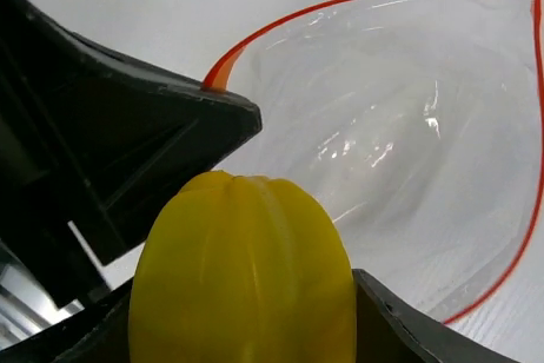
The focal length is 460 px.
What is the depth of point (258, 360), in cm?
9.7
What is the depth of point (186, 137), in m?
0.170
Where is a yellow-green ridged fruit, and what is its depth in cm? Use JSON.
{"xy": [240, 327], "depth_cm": 9.8}
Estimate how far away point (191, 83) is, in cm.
17.4
